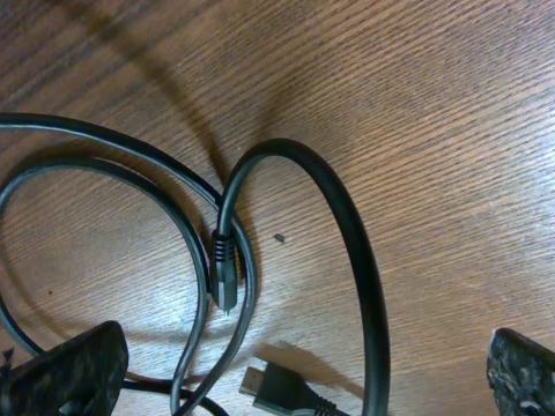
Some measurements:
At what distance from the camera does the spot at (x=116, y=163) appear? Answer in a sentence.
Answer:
That's 16.8 cm.
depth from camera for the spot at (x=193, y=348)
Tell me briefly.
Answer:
Close to 20.7 cm.
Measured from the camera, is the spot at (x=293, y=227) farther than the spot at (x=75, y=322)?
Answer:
no
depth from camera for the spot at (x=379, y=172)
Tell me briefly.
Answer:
13.9 cm, roughly.
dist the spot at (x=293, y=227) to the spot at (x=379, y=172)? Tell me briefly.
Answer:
Around 4.4 cm, point to point.
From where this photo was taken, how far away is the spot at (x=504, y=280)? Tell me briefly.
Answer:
Estimated at 14.6 cm.
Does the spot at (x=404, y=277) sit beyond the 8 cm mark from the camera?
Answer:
yes
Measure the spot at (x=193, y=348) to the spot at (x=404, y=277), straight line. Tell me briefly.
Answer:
Around 12.0 cm.
